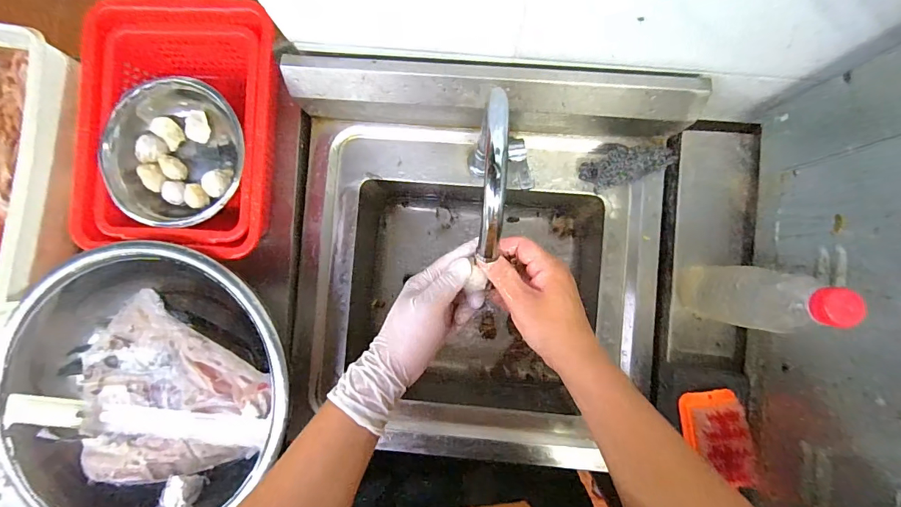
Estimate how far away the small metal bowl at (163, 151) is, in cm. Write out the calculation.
Edges: (173, 75), (173, 228)
Real size ≈ 19.4 cm
Size in the image = 228 - 75 = 153 px
Focal length ≈ 430 px
Depth = focal length · real size / size in the image = 430 · 19.4 / 153 = 54.5 cm
